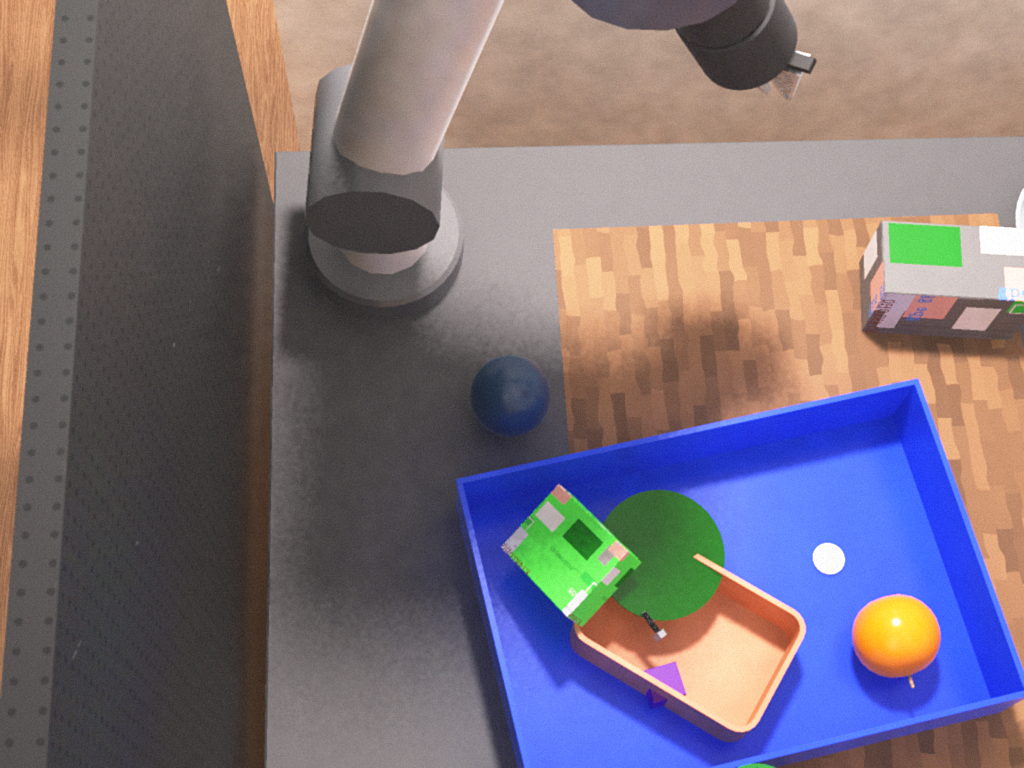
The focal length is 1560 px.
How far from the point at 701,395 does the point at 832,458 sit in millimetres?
121

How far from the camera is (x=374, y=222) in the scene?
119.1 centimetres

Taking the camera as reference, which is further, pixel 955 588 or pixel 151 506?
pixel 955 588

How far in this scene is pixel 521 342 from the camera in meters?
1.332

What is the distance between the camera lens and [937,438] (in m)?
1.230

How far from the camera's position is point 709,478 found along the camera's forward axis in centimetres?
128.8

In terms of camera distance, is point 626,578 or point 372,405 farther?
point 372,405

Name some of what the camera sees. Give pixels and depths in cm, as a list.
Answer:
- bolt (654,627): 118.9 cm
- coin (828,558): 126.3 cm

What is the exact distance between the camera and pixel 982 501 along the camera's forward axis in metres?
1.291

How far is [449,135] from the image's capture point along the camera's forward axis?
1.763 meters

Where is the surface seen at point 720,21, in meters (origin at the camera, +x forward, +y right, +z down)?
(0.948, 0.127, -0.221)

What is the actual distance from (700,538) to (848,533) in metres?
0.141

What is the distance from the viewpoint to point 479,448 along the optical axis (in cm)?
129.5

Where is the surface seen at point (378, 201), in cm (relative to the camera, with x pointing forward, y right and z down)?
(116.0, -9.9, -13.6)

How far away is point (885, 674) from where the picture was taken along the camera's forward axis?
1.196m

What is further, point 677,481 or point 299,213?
point 299,213

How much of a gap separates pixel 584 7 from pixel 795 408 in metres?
0.464

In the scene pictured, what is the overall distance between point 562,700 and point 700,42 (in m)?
0.526
